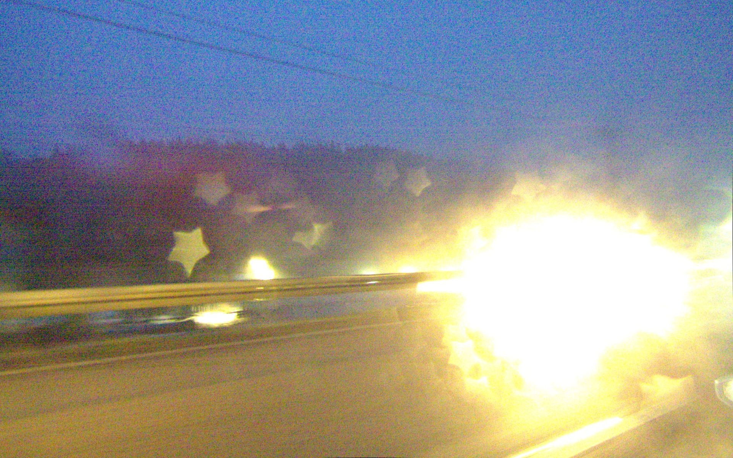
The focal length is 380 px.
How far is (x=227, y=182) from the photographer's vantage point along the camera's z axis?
69.9ft

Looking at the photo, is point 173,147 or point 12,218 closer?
point 12,218

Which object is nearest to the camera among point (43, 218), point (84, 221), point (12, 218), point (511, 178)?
point (511, 178)

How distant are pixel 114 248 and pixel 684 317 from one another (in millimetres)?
23158

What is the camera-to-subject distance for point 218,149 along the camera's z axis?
22.5 m

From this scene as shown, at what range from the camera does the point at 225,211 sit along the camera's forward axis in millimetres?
19885

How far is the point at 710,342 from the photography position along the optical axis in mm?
5450

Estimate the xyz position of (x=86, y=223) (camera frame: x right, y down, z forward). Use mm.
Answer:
(-14460, -429, 19237)

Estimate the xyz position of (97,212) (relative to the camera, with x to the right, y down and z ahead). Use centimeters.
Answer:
(-1552, -109, 2147)

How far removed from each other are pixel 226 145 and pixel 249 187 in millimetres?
2636

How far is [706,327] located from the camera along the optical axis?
615 cm

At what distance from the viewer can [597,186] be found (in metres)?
18.5

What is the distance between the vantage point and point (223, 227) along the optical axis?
852 inches

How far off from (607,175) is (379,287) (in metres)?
16.3

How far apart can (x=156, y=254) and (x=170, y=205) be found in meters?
4.14

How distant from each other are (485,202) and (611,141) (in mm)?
12457

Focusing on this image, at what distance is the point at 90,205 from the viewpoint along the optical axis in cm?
2106

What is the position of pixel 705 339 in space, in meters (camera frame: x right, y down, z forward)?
(4.89, 1.50, 5.47)

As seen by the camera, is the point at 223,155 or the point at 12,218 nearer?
the point at 12,218

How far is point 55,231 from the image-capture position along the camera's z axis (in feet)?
58.8

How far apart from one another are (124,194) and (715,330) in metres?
27.1

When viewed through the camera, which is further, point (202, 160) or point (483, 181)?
point (202, 160)

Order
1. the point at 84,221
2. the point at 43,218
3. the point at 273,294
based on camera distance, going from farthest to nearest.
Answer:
the point at 84,221, the point at 43,218, the point at 273,294
